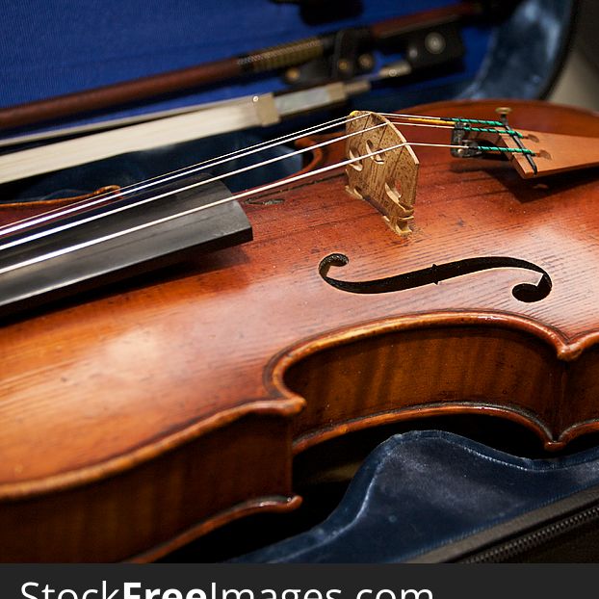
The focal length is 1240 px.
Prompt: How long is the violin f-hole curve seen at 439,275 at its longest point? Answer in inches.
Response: Roughly 2.5in at its longest.

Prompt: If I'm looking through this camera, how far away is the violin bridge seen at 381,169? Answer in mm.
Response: Looks like 356mm.

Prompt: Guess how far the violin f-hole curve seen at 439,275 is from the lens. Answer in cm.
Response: Maybe 34.4cm.

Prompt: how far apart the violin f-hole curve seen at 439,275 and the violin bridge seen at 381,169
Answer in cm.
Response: Approximately 3.7cm.

